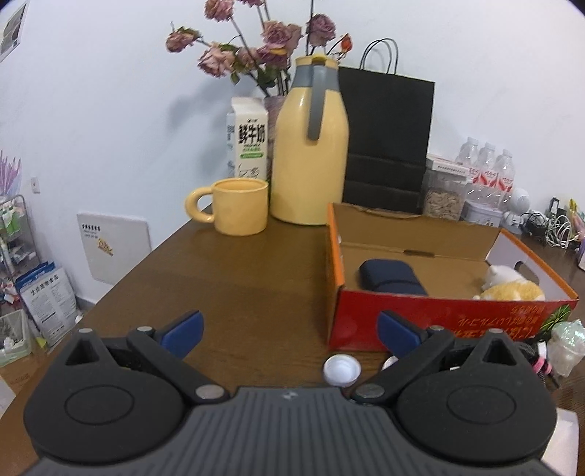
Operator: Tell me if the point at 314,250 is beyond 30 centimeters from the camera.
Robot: yep
